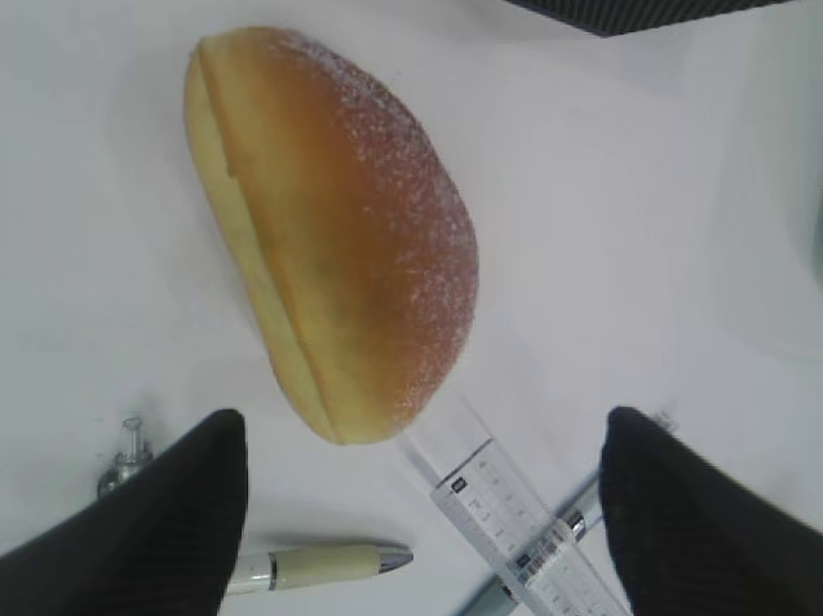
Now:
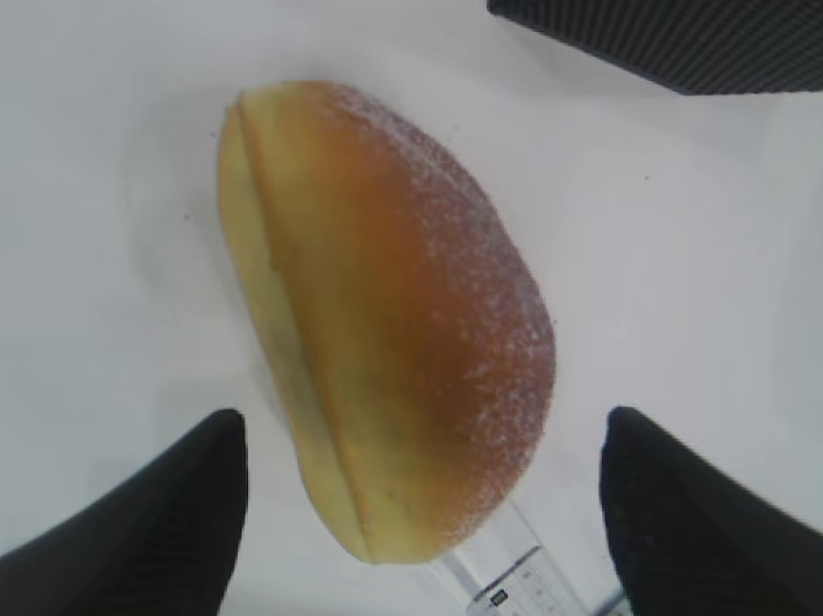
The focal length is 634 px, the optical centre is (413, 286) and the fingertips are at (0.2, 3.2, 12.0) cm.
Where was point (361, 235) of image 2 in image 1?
[300, 144]
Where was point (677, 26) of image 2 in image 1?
out of view
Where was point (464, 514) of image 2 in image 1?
[408, 387]
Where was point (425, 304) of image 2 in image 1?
[357, 200]
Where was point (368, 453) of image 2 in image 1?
[321, 331]
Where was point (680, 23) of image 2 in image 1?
out of view
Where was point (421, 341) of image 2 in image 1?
[355, 230]
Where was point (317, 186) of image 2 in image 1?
[263, 106]
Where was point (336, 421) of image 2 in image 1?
[292, 304]
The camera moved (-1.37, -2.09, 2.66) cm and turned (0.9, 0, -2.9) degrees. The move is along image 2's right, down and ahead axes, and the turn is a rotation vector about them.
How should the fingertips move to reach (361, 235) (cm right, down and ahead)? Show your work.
In image 1: (300, 144)
Lens distortion: small
Corrected for the turn = (300, 144) rotated by (-0.9, 0, 2.9) degrees = (307, 149)
Shift in y = 149 − 235 = -86 px
Pixels from centre = 149 − 286 = -137 px
Depth = (focal length × move down − pixels from centre × move ahead) / shift = (634 × (-2.09) − (-137) × 2.66) / (-86) = (-1325.06 − (-364.42)) / (-86) = -960.64 / (-86) = 11.2 cm
Right of the camera = (x − centre x) × depth / focal length = (361 − 413) × 11.2 / 634 = -0.9 cm
Down from the camera = (y − centre y) × depth / focal length = (235 − 286) × 11.2 / 634 = -0.9 cm
Offset = (right, down, depth) − fingertips = (-0.9, -0.9, 11.2) − (0.2, 3.2, 12.0) = (-1.1, -4.1, -0.8) cm
Between the fingers? no
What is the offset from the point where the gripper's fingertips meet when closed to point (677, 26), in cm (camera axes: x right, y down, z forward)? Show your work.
In image 1: out of view, so can't triangulate
Estimated depth ≈ 13.9 cm
Right of the camera = (x − centre x) × depth / focal length = (677 − 413) × 13.9 / 634 = 5.8 cm
Down from the camera = (y − centre y) × depth / focal length = (26 − 286) × 13.9 / 634 = -5.7 cm
Offset = (right, down, depth) − fingertips = (5.8, -5.7, 13.9) − (0.2, 3.2, 12.0) = (5.6, -8.9, 1.9) cm
Between the fingers? no
